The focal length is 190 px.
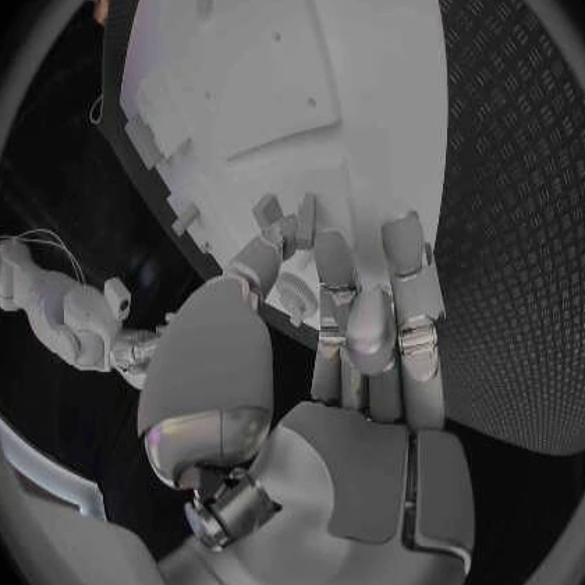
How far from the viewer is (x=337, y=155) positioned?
0.102m

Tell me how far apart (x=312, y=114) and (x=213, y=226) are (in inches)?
7.83

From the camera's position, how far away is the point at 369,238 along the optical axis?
12.9 centimetres

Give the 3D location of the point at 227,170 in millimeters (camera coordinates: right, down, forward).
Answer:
(-62, -92, 160)

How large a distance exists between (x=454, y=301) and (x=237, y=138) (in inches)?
7.53

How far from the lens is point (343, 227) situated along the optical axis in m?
0.123

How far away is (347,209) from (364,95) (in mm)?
56

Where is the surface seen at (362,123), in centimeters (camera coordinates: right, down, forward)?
(3.6, -7.3, 8.1)

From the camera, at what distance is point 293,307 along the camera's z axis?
236 mm

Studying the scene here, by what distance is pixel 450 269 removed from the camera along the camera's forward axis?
0.099 metres

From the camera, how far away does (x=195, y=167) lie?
18.4 cm

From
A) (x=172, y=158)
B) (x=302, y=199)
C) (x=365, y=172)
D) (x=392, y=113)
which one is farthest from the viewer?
(x=172, y=158)

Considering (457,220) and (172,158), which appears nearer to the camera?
(457,220)

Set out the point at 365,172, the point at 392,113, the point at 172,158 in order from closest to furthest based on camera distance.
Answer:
1. the point at 392,113
2. the point at 365,172
3. the point at 172,158

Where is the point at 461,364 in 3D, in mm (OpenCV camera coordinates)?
(182, 63, 147)

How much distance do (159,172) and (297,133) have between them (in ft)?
0.921

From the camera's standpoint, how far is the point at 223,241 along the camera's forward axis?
10.44 inches

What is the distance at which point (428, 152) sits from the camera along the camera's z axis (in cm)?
6.9

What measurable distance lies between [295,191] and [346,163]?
0.039 meters

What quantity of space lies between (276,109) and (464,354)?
230 millimetres

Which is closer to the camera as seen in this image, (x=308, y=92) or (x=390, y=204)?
(x=308, y=92)

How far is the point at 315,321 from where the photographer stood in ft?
0.893

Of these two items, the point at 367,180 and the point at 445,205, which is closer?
the point at 445,205
